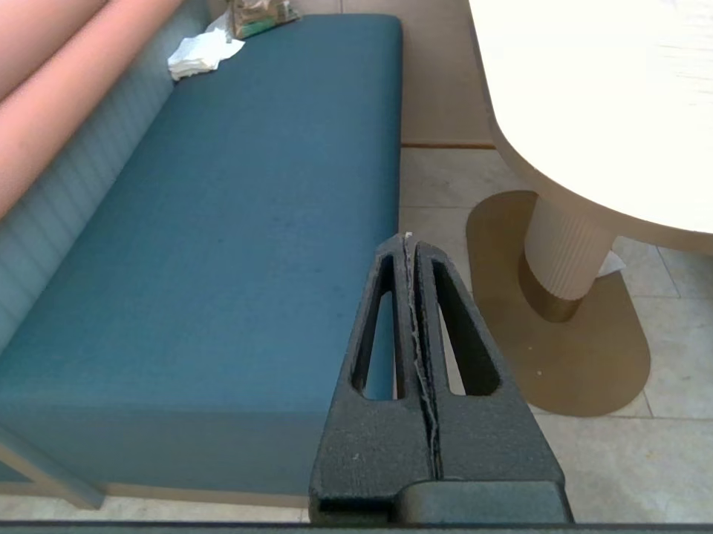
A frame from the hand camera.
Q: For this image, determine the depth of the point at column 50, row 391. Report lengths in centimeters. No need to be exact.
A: 58 cm
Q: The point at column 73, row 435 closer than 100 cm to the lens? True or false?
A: True
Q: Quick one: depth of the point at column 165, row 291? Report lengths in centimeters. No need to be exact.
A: 68 cm
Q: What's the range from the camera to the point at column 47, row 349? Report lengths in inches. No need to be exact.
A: 25 in
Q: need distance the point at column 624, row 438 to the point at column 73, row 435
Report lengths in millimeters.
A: 1046 mm
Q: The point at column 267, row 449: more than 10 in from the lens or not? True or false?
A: True
